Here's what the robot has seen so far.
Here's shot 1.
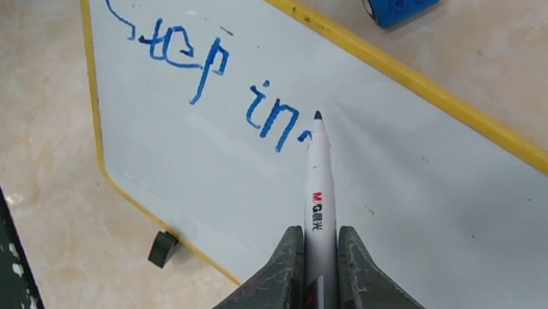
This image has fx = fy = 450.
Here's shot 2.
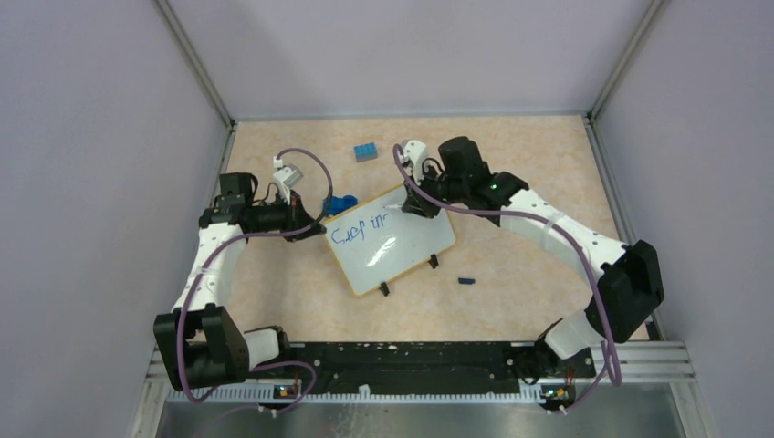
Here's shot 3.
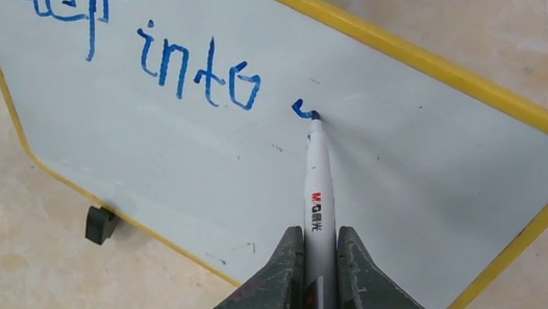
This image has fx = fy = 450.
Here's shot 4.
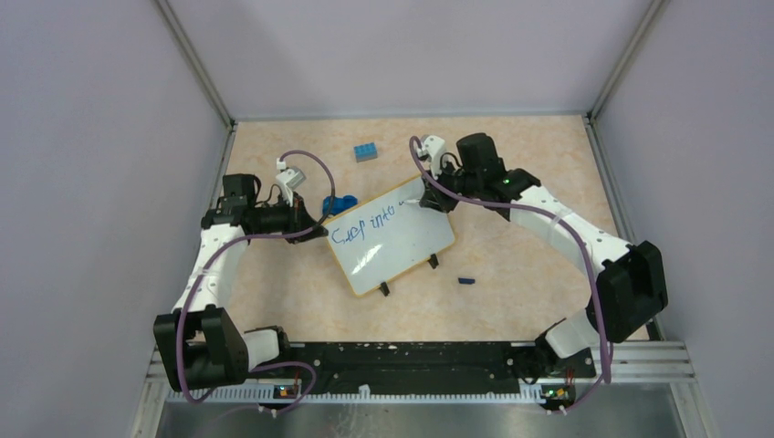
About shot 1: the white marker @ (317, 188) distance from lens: 0.149 meters
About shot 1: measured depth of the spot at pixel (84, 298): 0.374 meters
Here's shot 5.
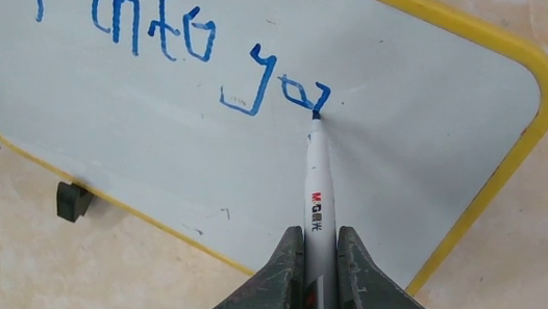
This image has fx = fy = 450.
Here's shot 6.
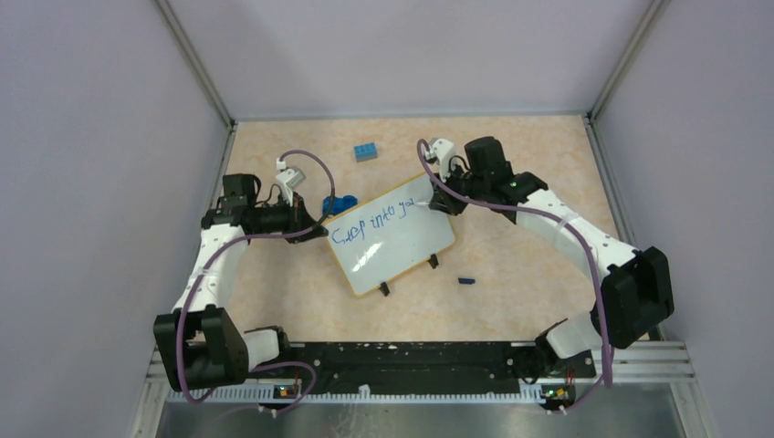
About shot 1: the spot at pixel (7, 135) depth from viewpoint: 0.414 meters
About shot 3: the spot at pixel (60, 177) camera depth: 0.347 meters
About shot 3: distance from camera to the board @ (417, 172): 0.167 meters
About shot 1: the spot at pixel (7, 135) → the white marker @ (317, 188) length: 0.357 meters
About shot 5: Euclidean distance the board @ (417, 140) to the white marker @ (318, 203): 0.050 meters
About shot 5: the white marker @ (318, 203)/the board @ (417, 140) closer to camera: the white marker
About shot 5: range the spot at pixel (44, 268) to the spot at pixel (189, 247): 0.113 meters
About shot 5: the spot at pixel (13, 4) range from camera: 0.234 meters
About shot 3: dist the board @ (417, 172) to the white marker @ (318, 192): 0.046 meters
